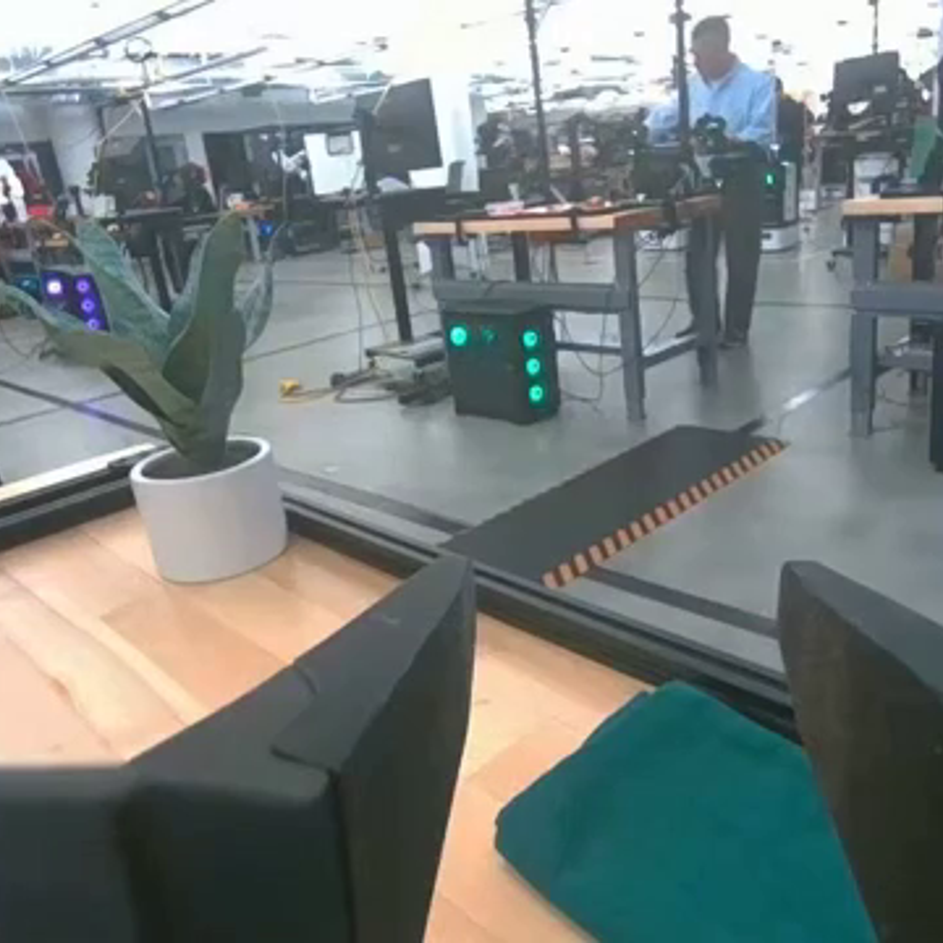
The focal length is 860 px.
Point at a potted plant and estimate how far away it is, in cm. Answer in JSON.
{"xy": [168, 352], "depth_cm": 53.1}
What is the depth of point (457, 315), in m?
3.921
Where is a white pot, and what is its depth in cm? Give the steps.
Location: (216, 519)
Opposite edges: (146, 525), (281, 495)
Size in pixels = √((281 - 146)² + (525 - 495)²) = 138 px
Real size ≈ 9.0 cm
Distance = focal length · real size / size in pixels = 860 · 9.0 / 138 = 56.1 cm
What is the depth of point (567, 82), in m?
4.454
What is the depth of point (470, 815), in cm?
34.0
